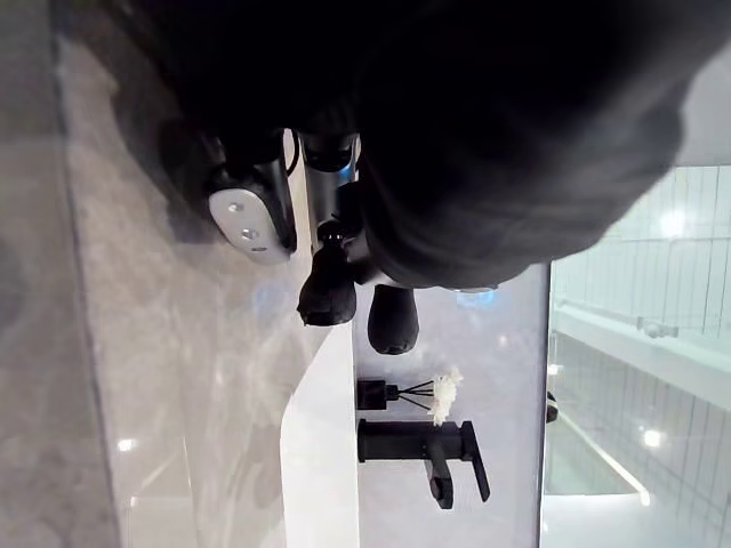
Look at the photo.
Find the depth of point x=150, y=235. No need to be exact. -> 7 cm
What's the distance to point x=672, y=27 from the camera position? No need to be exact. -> 4 cm
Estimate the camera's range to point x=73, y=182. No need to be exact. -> 5 cm
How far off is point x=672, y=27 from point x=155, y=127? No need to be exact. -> 8 cm
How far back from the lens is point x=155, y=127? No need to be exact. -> 7 cm
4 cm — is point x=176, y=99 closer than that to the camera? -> nope
